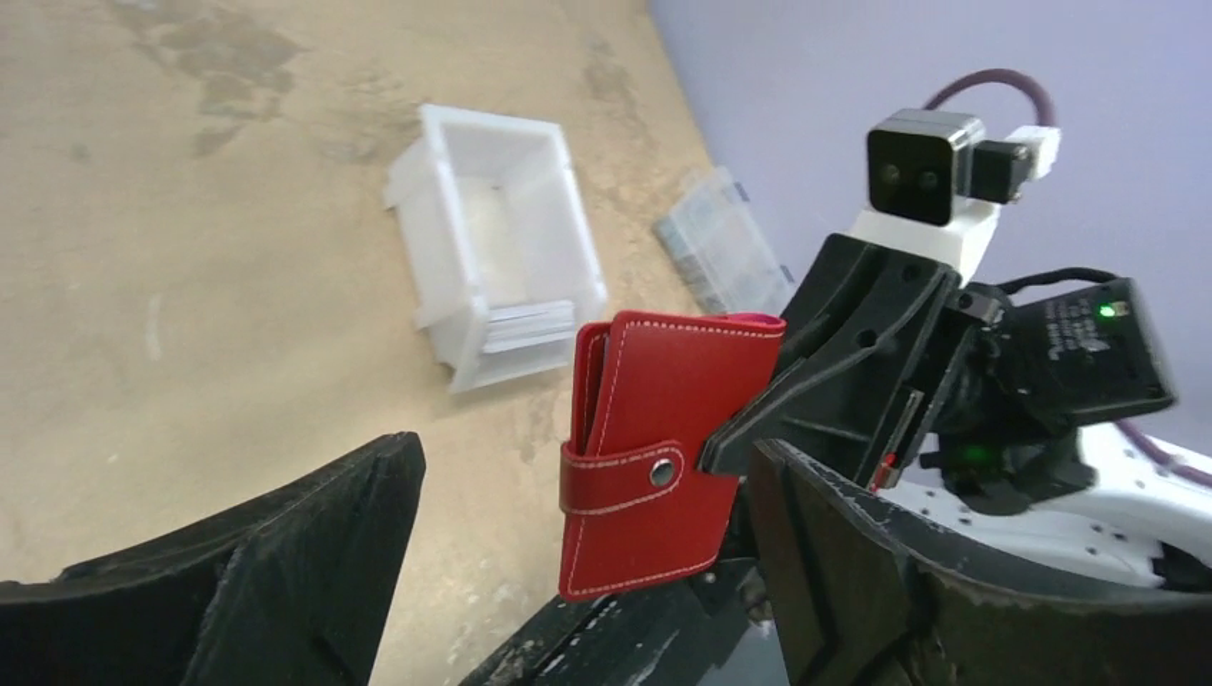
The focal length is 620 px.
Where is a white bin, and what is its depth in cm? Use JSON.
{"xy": [482, 193], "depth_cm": 50.1}
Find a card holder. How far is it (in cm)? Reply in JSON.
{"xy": [671, 372], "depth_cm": 19.6}
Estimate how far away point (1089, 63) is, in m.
0.57
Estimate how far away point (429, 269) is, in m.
0.42
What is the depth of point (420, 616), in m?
0.39
